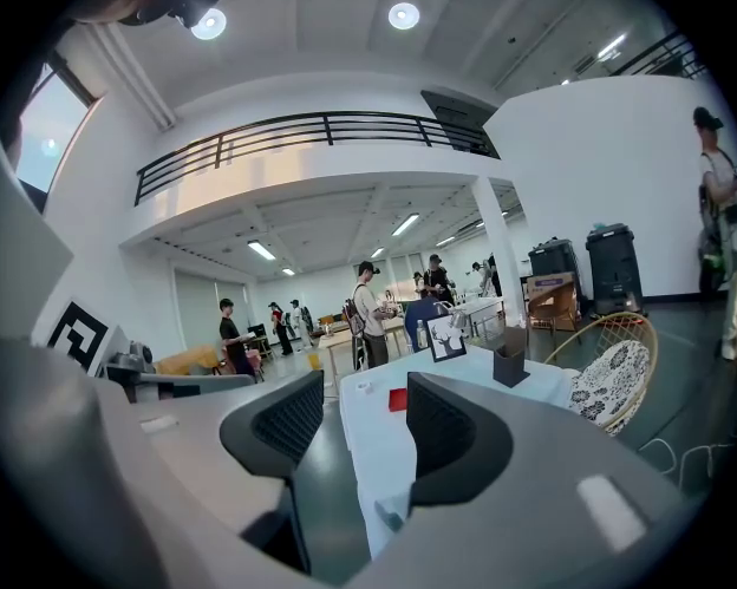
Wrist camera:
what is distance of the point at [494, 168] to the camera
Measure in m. Around 2.18 m.
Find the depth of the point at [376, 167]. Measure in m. Around 1.76 m.
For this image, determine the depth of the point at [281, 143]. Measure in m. Around 1.68 m.
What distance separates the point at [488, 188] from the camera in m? Around 2.12 m.
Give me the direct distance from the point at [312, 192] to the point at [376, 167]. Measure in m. Around 1.02 m.
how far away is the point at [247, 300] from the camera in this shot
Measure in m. Around 4.50 m.
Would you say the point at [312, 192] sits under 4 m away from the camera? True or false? True.
